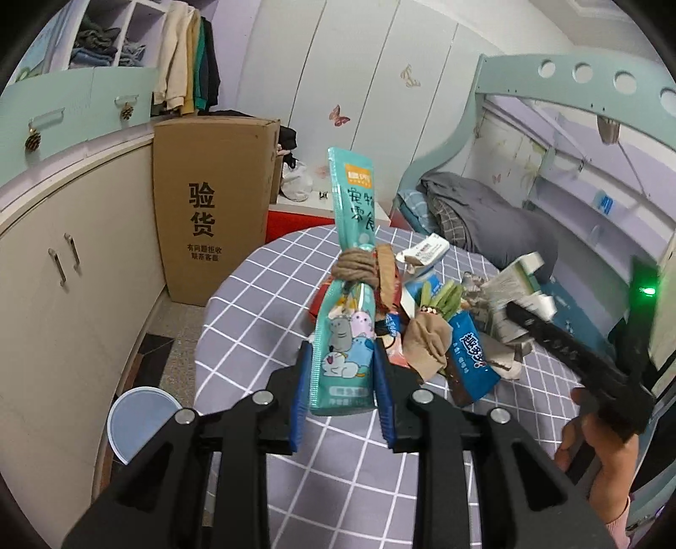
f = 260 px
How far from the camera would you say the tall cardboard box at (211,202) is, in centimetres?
84.2cm
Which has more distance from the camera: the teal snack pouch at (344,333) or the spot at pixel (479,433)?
The teal snack pouch at (344,333)
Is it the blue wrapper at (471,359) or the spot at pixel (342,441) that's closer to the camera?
The spot at pixel (342,441)
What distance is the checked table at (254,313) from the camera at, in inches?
10.0in
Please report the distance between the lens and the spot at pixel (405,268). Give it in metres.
0.277m
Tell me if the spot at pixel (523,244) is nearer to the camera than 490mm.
No
